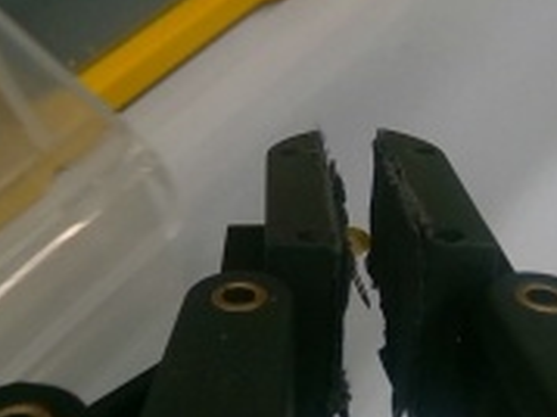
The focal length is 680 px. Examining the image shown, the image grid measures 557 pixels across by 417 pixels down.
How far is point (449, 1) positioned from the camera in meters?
0.270

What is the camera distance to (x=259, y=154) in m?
0.241

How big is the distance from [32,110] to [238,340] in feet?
0.504

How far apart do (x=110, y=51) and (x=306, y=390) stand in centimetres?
17.8

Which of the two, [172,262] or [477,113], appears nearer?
[172,262]

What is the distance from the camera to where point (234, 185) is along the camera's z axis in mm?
236

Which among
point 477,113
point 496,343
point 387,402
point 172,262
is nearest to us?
point 496,343

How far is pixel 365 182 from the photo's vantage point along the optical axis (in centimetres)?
23.4

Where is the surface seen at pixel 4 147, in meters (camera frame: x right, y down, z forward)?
(-0.081, -0.018, 0.200)

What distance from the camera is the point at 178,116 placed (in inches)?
9.86

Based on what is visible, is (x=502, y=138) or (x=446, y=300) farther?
(x=502, y=138)

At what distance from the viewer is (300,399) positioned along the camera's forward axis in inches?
3.33

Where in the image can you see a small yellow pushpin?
(356, 238)

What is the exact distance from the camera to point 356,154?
9.41 inches

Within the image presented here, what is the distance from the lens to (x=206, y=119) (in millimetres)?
249

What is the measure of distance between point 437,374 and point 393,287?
1.3cm

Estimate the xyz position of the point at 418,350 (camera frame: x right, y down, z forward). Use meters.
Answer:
(0.017, 0.017, 0.082)

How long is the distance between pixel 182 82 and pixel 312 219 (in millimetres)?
185
